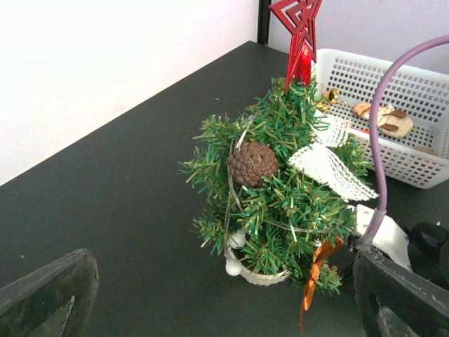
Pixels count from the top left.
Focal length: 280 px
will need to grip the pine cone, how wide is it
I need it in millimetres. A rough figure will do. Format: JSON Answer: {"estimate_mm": 38}
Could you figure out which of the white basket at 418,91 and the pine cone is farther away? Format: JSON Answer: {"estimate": "white basket"}
